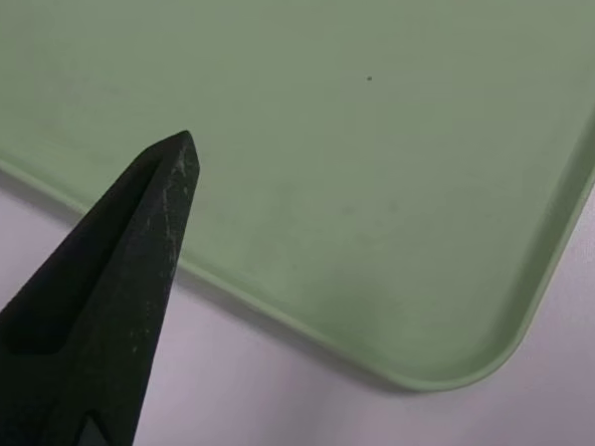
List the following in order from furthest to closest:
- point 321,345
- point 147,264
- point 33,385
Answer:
point 321,345
point 147,264
point 33,385

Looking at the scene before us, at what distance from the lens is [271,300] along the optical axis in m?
0.222

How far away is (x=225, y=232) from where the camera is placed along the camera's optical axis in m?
0.223

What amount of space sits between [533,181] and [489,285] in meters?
0.041

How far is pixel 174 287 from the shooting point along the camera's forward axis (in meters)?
0.225

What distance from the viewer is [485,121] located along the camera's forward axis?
227 mm

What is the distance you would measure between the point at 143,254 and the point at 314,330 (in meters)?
0.122

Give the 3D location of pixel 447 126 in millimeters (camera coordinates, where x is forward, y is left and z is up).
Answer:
(227, -54, 35)

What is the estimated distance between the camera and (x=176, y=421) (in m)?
0.221

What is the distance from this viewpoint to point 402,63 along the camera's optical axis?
0.751 feet

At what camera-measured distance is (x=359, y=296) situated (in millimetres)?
222

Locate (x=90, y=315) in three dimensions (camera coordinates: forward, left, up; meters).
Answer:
(0.084, 0.025, -0.011)

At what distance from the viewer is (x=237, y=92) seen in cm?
22.8

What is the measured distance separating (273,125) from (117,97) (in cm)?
5.3

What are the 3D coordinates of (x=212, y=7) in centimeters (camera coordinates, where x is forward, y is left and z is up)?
(23.0, 2.9, 7.6)

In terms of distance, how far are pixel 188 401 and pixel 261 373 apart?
0.081 ft

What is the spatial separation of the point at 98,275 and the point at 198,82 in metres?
0.148

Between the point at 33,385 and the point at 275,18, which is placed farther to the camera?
the point at 275,18

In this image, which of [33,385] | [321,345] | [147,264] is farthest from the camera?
[321,345]

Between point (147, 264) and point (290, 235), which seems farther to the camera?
point (290, 235)

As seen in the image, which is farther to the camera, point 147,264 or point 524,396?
point 524,396

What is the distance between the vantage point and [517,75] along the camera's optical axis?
22.9cm

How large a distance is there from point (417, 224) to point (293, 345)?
59 millimetres
